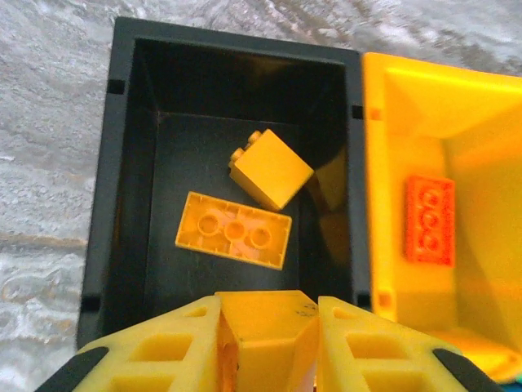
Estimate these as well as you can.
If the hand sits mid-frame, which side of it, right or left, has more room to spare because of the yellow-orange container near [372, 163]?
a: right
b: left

b

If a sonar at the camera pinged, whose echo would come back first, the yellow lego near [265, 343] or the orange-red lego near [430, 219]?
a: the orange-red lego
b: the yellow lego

b

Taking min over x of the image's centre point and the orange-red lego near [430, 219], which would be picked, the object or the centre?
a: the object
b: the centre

b

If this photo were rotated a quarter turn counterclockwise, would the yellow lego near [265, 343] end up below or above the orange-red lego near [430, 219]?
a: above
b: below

b

